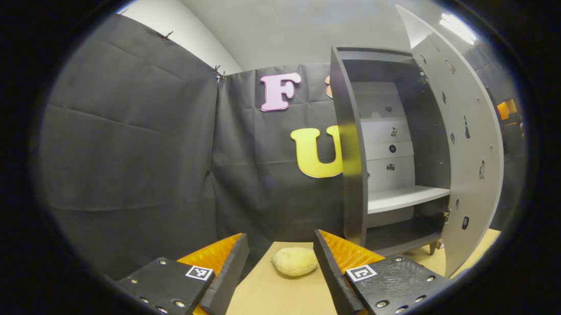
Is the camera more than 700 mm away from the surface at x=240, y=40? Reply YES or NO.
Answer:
YES.
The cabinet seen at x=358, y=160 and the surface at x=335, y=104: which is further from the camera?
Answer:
The surface at x=335, y=104.
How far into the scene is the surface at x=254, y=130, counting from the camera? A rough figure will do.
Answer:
1002 mm.
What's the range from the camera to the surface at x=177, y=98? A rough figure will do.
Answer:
765 mm.
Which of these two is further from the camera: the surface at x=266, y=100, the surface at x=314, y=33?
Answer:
The surface at x=314, y=33.
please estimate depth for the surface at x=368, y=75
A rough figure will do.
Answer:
632 mm.
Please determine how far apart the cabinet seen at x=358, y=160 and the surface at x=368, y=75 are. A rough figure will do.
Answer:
548 mm.
